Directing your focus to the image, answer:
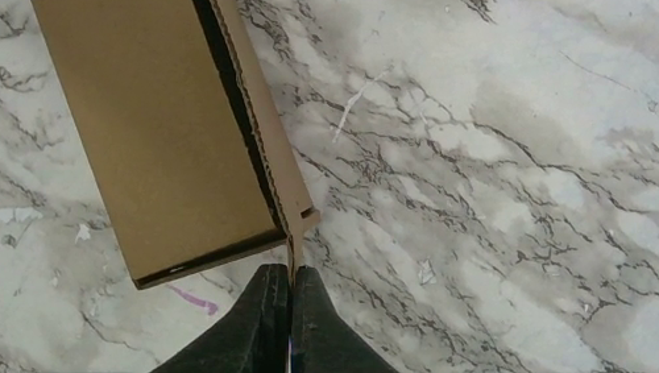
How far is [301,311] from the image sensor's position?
10.6cm

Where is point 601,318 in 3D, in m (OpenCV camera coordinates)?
(0.121, 0.059, 0.255)

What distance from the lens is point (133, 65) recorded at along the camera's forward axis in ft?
0.547

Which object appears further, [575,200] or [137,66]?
[575,200]

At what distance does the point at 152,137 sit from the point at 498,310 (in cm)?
17.2

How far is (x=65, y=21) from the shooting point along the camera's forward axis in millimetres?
169

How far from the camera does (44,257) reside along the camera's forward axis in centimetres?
26.6

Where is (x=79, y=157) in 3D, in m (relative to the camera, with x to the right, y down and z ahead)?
(-0.118, -0.014, 0.266)

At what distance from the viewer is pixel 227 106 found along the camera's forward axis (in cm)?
16.3

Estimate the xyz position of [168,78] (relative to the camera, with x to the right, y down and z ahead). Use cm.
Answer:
(-4.7, -3.1, 16.5)

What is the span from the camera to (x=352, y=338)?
0.093 metres

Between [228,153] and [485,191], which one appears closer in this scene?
[228,153]

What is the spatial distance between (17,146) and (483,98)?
0.714 feet

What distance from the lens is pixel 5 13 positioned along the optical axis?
0.878ft

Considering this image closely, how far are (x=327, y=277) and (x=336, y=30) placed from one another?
0.367 feet

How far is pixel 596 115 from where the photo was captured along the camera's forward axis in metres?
0.256

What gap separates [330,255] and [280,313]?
153 millimetres

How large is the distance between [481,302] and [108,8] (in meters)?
0.192

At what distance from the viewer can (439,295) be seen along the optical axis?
0.258m

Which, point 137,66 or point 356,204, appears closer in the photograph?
point 137,66

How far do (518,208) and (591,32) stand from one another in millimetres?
84
